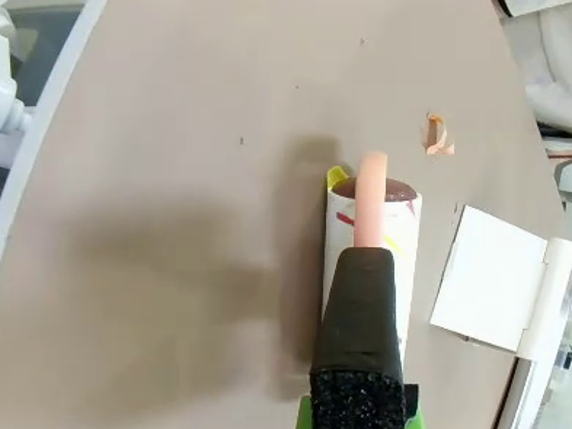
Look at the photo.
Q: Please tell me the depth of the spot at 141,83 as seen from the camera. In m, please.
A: 0.169m.
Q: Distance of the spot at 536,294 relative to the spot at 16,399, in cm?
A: 39.8cm.
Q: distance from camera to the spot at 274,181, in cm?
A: 22.9cm.
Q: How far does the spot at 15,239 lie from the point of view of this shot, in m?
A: 0.144m.
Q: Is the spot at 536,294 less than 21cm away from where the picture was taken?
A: No.
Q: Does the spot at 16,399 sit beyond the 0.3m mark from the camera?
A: No.
